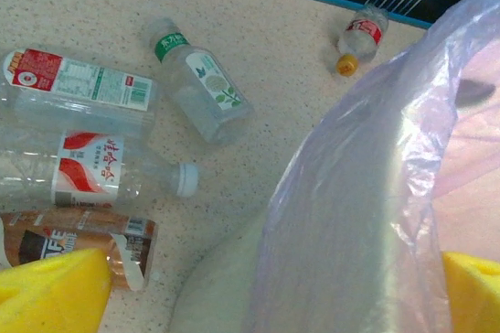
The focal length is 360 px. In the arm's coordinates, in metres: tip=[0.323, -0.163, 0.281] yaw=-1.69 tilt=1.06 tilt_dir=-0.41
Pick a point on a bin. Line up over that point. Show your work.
Bin: at (381, 195)
Spot straight below the gripper: (128, 317)
Error right in the image ≈ 0.011 m
Error up in the image ≈ 0.011 m
Image right, in the arm's axes = (cos(yaw), sin(yaw)) = (cos(-1.69), sin(-1.69)) = (-0.119, -0.993)
Image up, in the arm's axes = (-sin(yaw), cos(yaw)) = (0.993, -0.119)
Move = error right · image right + error up · image up = 0.011 · (-0.119, -0.993) + 0.011 · (0.993, -0.119) = (0.010, -0.012) m
New position = tip + move = (0.323, -0.163) + (0.010, -0.012) = (0.333, -0.175) m
Length of the move = √(0.010² + (-0.012)²) = 0.016 m
Lined up before moving (within 0.02 m)? 0.016 < 0.02, so yes
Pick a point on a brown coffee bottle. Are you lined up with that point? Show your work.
Brown coffee bottle: at (70, 236)
Spot straight below the gripper: (128, 317)
Error right in the image ≈ -0.058 m
Error up in the image ≈ 0.050 m
Image right, in the arm's axes = (cos(yaw), sin(yaw)) = (cos(-1.69), sin(-1.69)) = (-0.119, -0.993)
Image up, in the arm's axes = (-sin(yaw), cos(yaw)) = (0.993, -0.119)
Move = error right · image right + error up · image up = -0.058 · (-0.119, -0.993) + 0.050 · (0.993, -0.119) = (0.057, 0.052) m
New position = tip + move = (0.323, -0.163) + (0.057, 0.052) = (0.380, -0.111) m
Length of the move = √(0.057² + 0.052²) = 0.077 m
Lined up (within 0.02 m)? 0.077 ≥ 0.02, so no
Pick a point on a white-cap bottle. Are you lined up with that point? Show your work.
White-cap bottle: at (107, 172)
Spot straight below the gripper: (128, 317)
Error right in the image ≈ -0.044 m
Error up in the image ≈ 0.103 m
Image right, in the arm's axes = (cos(yaw), sin(yaw)) = (cos(-1.69), sin(-1.69)) = (-0.119, -0.993)
Image up, in the arm's axes = (-sin(yaw), cos(yaw)) = (0.993, -0.119)
Move = error right · image right + error up · image up = -0.044 · (-0.119, -0.993) + 0.103 · (0.993, -0.119) = (0.108, 0.031) m
New position = tip + move = (0.323, -0.163) + (0.108, 0.031) = (0.431, -0.132) m
Length of the move = √(0.108² + 0.031²) = 0.112 m
Lined up (within 0.02 m)? 0.112 ≥ 0.02, so no
